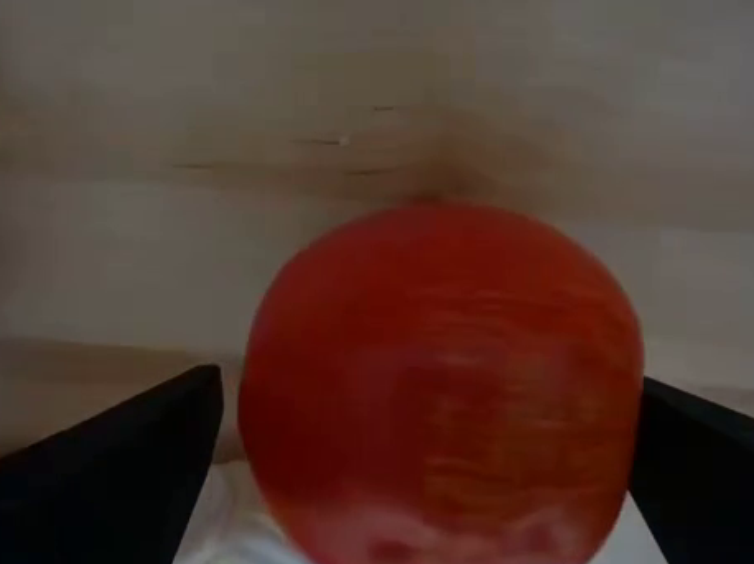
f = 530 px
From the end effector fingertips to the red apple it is 38 mm.
